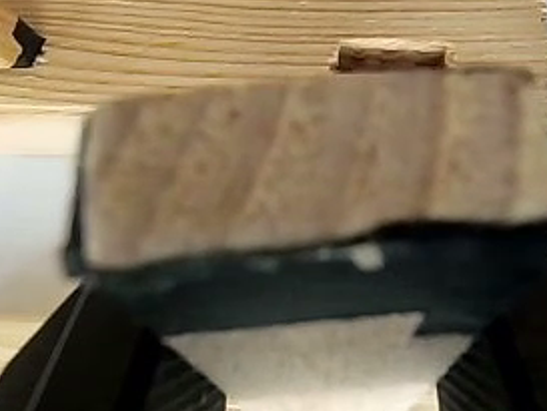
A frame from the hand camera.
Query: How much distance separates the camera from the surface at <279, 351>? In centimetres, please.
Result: 6.6 cm
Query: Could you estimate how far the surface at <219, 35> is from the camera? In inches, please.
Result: 7.7 in
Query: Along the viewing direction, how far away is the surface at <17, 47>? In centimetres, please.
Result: 19.8 cm
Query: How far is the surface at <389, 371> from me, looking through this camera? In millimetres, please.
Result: 77 mm
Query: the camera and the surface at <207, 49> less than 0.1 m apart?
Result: no
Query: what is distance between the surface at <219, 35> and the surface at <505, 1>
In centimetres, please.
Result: 9.4 cm
